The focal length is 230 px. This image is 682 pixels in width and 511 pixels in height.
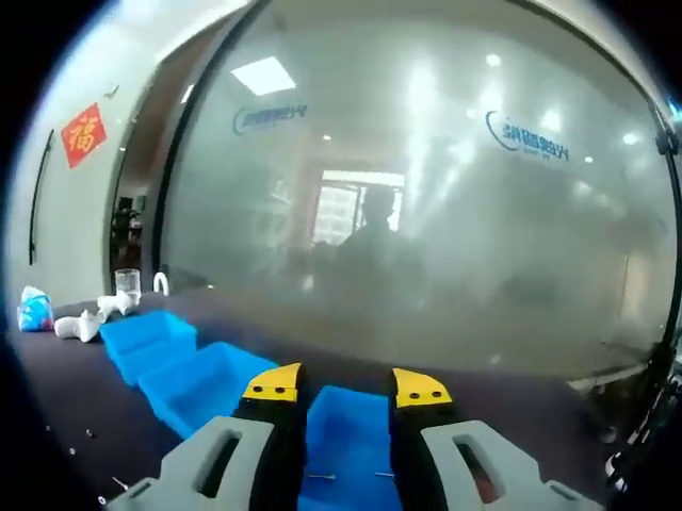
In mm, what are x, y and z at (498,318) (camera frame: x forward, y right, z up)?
(387, 299, -116)

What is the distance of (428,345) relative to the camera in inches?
16.65

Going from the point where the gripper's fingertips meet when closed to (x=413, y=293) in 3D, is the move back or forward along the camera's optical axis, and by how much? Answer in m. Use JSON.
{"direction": "forward", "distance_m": 0.295}

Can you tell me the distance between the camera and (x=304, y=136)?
0.449 m

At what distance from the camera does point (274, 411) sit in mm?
65

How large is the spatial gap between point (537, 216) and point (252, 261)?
653 mm

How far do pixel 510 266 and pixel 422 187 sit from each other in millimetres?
240

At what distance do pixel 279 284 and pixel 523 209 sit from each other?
0.554m

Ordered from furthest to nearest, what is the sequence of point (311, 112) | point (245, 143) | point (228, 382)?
point (245, 143) → point (311, 112) → point (228, 382)

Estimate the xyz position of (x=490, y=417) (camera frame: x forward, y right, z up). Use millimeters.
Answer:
(237, 212, -239)

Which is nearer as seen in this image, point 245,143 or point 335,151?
point 335,151

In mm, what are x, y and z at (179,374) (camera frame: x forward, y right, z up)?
(201, -224, -144)

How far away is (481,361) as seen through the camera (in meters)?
0.398

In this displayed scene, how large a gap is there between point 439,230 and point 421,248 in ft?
0.163

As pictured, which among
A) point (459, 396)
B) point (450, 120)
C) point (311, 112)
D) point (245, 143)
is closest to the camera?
point (459, 396)

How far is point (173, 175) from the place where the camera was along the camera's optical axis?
0.560 metres

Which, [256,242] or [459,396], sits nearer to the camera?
[459,396]

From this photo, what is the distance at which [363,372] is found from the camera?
15.16 inches

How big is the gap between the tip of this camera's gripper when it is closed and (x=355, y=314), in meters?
0.329

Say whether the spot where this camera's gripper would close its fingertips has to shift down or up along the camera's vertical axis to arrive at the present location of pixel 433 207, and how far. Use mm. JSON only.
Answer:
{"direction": "up", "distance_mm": 162}

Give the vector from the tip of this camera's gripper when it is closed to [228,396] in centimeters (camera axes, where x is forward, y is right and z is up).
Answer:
(10.8, -18.2, -12.9)

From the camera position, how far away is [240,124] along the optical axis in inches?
19.28

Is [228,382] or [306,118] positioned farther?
[306,118]

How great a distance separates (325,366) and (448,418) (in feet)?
1.187

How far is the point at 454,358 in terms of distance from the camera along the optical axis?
0.411m

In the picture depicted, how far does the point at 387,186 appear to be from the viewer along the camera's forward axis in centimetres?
41.9

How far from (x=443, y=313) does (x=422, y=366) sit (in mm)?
122
